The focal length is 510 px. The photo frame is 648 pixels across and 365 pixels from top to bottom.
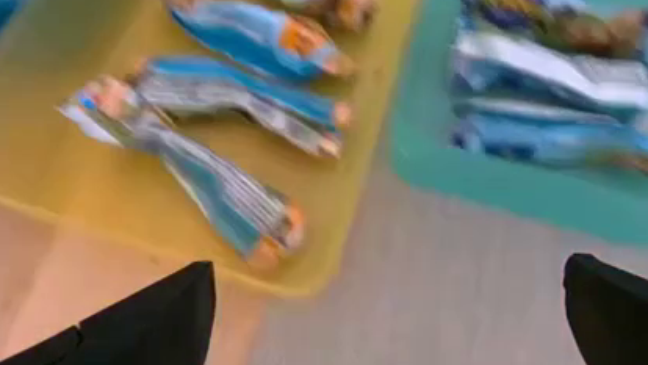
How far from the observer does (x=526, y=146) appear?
0.939ft

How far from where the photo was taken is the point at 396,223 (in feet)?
0.945

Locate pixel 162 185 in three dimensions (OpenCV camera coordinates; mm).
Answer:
(-91, 2, 288)

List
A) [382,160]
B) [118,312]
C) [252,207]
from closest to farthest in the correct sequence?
[118,312] → [252,207] → [382,160]

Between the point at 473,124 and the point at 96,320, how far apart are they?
0.822ft

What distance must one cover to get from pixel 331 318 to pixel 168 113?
0.480 feet

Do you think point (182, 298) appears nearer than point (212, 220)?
Yes

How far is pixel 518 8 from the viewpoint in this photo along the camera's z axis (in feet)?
1.037

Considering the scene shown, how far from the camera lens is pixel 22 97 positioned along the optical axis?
26.3 cm

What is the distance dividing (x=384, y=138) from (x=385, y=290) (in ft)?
0.300

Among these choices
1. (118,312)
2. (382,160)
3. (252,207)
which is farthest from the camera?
(382,160)

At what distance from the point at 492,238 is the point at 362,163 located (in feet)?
0.283

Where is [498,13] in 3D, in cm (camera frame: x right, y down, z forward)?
(11.2, -10.8, 32.1)

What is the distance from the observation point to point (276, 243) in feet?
0.862

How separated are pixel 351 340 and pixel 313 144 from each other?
0.108 meters

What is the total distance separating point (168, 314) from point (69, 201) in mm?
230

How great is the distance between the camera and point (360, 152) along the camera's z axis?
30.2 cm

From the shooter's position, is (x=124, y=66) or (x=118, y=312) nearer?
(x=118, y=312)

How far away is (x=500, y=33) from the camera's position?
0.977ft

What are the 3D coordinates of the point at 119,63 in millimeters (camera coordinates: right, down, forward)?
(-126, -73, 315)

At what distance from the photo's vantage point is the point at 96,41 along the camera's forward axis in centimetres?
30.6

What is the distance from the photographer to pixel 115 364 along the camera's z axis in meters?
0.069

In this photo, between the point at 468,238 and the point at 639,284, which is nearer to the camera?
the point at 639,284
